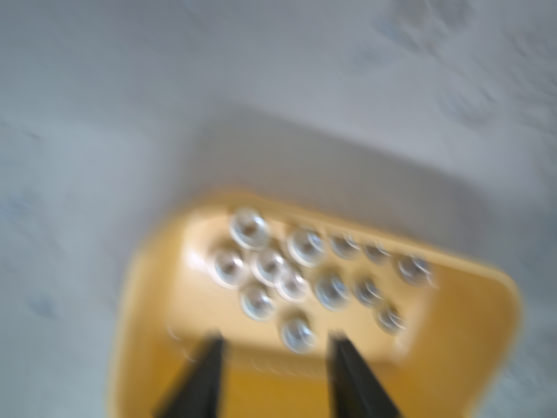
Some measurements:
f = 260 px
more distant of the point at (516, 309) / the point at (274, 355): the point at (274, 355)
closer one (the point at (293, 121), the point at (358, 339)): the point at (293, 121)
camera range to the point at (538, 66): 18.7 centimeters
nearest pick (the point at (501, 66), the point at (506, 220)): the point at (501, 66)
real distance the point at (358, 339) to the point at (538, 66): 24.7 centimeters
